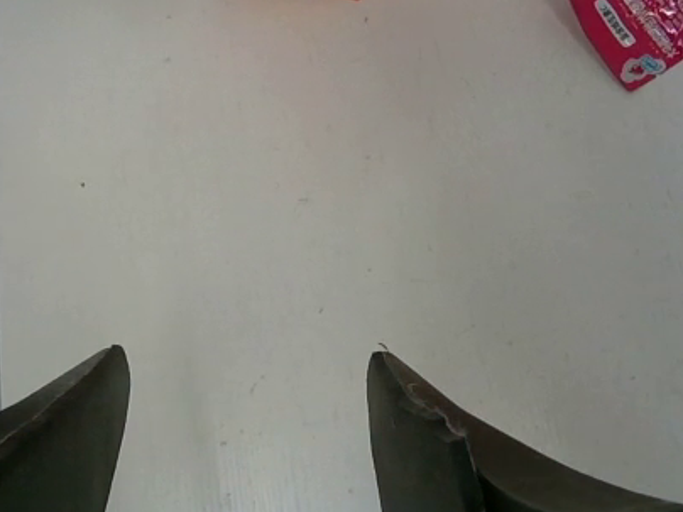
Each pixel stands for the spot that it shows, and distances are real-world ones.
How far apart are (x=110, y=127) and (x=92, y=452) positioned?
350 millimetres

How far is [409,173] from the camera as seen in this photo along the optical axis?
385 millimetres

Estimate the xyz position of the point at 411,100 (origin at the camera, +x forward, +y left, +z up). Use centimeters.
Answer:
(40.0, -4.0, 9.1)

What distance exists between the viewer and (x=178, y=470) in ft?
1.136

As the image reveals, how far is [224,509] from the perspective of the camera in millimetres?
336

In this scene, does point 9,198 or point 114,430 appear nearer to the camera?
point 114,430

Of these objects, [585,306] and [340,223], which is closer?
[585,306]

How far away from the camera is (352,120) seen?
15.81 inches

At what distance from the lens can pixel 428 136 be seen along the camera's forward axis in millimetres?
391

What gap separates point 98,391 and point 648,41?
0.369 meters

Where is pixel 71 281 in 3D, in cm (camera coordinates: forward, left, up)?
(39.3, 16.6, -1.5)

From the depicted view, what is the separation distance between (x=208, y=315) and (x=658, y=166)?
254 mm

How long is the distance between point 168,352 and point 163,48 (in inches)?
8.19

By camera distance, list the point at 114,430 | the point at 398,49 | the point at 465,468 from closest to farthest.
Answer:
the point at 465,468 < the point at 114,430 < the point at 398,49

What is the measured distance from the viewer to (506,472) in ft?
0.270

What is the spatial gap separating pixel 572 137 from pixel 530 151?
0.076 feet

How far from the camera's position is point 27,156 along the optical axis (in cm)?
42.9

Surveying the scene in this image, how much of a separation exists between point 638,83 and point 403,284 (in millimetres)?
168

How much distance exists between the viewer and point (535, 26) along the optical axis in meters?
0.405

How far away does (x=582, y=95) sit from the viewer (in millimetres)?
386

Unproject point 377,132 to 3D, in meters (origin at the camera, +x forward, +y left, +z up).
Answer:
(0.397, -0.020, 0.072)

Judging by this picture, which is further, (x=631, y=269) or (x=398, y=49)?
(x=398, y=49)

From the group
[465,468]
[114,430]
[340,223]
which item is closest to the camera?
[465,468]
